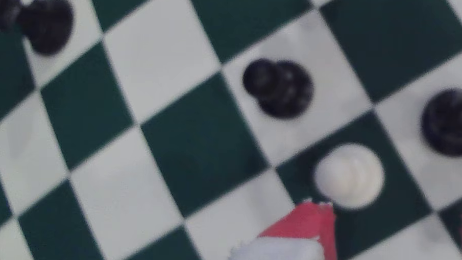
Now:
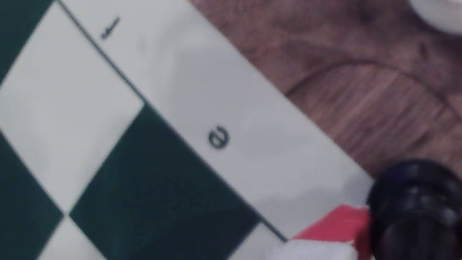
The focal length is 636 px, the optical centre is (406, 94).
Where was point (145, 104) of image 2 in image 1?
out of view
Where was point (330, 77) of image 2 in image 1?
out of view
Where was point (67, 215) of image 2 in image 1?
out of view
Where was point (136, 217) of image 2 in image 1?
out of view
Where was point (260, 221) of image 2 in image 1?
out of view
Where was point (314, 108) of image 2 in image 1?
out of view
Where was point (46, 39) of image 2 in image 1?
out of view
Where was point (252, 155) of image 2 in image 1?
out of view
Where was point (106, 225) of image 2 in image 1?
out of view
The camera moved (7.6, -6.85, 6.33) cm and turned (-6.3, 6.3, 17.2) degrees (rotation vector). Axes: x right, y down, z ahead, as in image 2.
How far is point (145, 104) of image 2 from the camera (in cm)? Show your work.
In image 1: out of view, so can't triangulate
Depth by eye ≈ 13.2 cm
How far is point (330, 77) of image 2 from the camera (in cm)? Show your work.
In image 1: out of view, so can't triangulate
Depth by eye ≈ 13.3 cm
